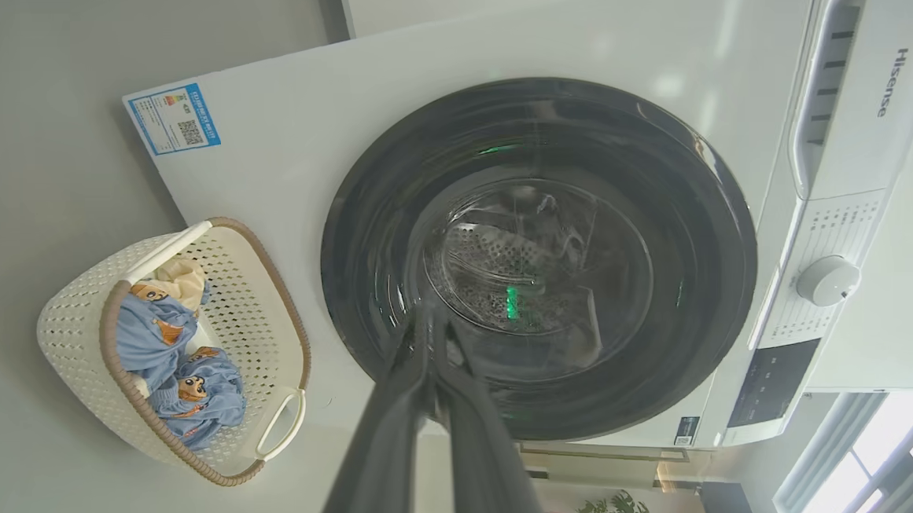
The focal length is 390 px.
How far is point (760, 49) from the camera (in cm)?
30.8
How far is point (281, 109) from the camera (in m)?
0.423
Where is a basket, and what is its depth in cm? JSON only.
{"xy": [249, 321], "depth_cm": 58.3}
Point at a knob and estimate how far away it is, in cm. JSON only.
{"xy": [829, 280], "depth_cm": 38.1}
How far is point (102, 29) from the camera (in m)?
0.473
